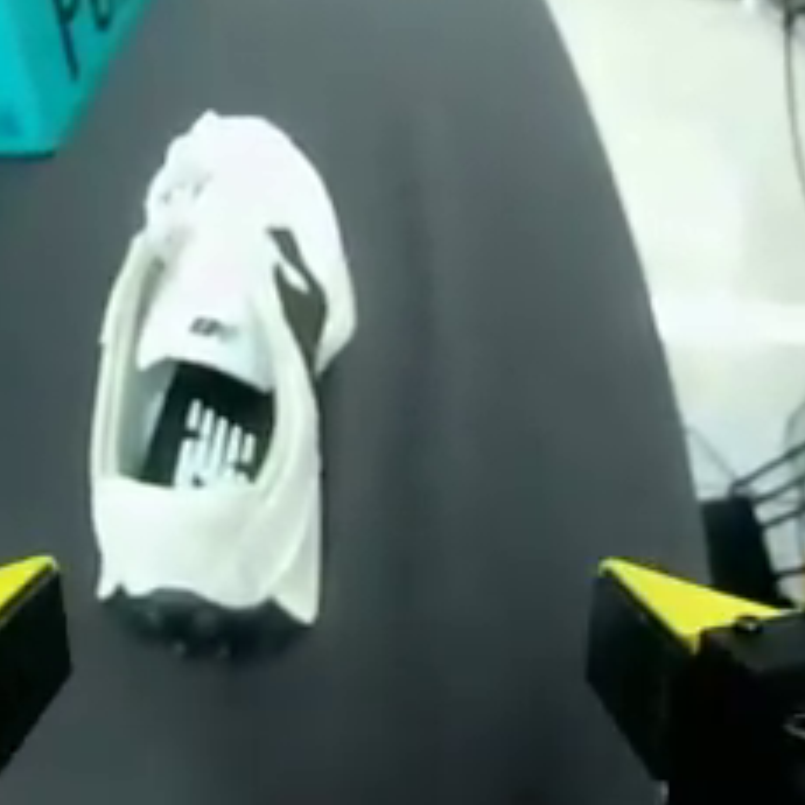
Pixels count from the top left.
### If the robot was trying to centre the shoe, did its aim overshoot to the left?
no

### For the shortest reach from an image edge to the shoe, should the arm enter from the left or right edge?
left

